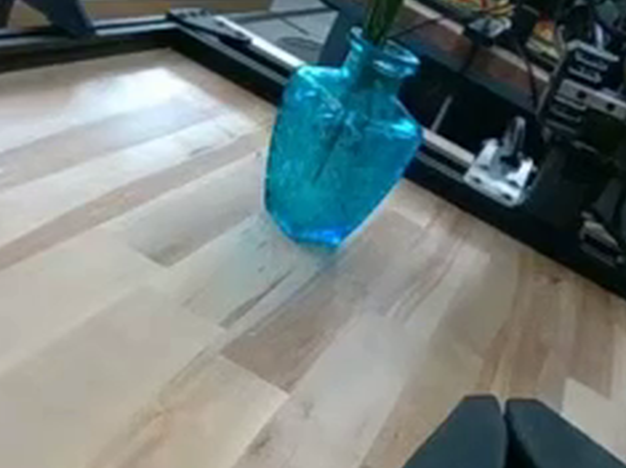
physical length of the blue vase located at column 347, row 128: 12.5 centimetres.
